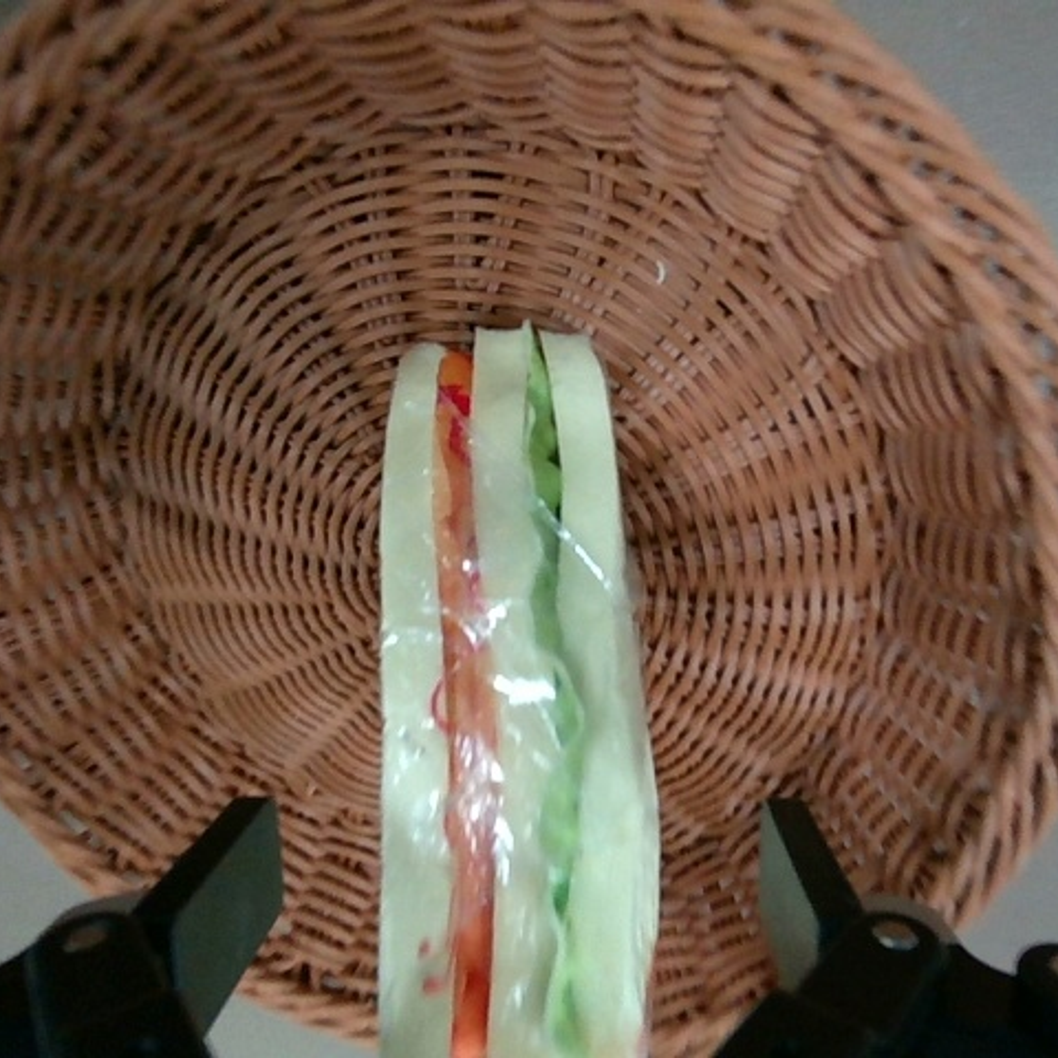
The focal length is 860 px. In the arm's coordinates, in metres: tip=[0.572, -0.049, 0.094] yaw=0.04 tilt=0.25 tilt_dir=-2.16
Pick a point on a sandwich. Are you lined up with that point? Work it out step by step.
Sandwich: at (512, 730)
Where the gripper would land: (526, 814)
Gap right in the picture ≈ -0.002 m
Gap up in the picture ≈ 0.017 m
Picture right, in the arm's axes = (cos(yaw), sin(yaw)) = (cos(0.04), sin(0.04)) = (0.999, 0.040)
Picture up, in the arm's axes = (-sin(yaw), cos(yaw)) = (-0.040, 0.999)
Move = gap right × picture right + gap up × picture up = -0.002 × (0.999, 0.040) + 0.017 × (-0.040, 0.999) = (-0.003, 0.017) m
New position = tip + move = (0.572, -0.049) + (-0.003, 0.017) = (0.569, -0.032) m
Length of the move = √((-0.003)² + 0.017²) = 0.017 m
Lined up (within 0.02 m)? 0.017 < 0.02, so yes
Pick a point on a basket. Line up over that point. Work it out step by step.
Basket: at (146, 441)
Where the gripper would land: (526, 814)
Gap right in the picture ≈ -0.123 m
Gap up in the picture ≈ 0.050 m
Picture right, in the arm's axes = (cos(yaw), sin(yaw)) = (cos(0.04), sin(0.04)) = (0.999, 0.040)
Picture up, in the arm's axes = (-sin(yaw), cos(yaw)) = (-0.040, 0.999)
Move = gap right × picture right + gap up × picture up = -0.123 × (0.999, 0.040) + 0.050 × (-0.040, 0.999) = (-0.125, 0.045) m
New position = tip + move = (0.572, -0.049) + (-0.125, 0.045) = (0.447, -0.004) m
Length of the move = √((-0.125)² + 0.045²) = 0.133 m
Lined up before moving (within 0.02 m)? 0.133 ≥ 0.02, so no
